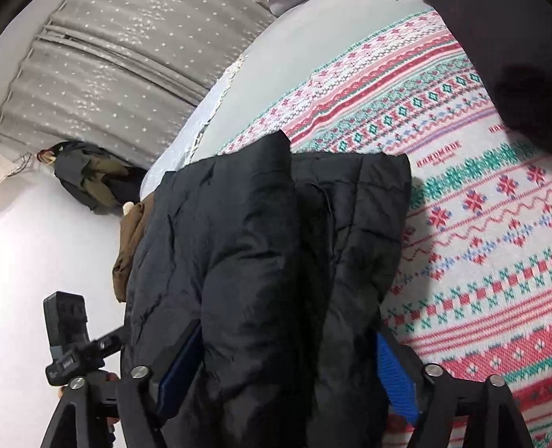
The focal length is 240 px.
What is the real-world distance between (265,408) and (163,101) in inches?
91.09

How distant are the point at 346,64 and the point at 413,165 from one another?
0.24 metres

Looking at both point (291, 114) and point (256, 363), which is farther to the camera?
point (291, 114)

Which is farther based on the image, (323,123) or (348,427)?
(323,123)

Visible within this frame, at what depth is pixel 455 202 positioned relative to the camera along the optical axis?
0.13 metres

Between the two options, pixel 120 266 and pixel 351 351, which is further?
pixel 120 266

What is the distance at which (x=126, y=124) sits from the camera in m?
1.74

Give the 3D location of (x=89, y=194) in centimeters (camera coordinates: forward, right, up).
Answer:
(157.8, -154.4, 30.7)

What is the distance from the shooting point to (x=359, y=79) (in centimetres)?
26.6

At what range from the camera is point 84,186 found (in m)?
1.52

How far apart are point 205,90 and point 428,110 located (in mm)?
2224

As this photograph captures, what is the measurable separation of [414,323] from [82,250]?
6.421 feet

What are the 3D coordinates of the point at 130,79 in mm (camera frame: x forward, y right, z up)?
(1561, -1254, 1298)

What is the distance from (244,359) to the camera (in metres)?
0.09

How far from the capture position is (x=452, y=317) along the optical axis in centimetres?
10.7

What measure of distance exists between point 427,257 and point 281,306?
10.4cm

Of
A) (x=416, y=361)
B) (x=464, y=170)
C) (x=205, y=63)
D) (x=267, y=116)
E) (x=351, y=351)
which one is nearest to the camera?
(x=416, y=361)

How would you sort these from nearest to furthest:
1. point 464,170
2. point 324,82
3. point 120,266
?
point 464,170
point 324,82
point 120,266

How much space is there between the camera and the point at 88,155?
155.7cm

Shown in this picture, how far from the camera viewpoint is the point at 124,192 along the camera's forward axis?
1.81m

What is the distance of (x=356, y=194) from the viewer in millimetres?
132

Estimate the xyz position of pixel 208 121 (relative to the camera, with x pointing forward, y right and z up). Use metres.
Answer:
(0.779, -0.234, 0.363)

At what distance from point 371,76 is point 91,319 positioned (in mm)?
1674
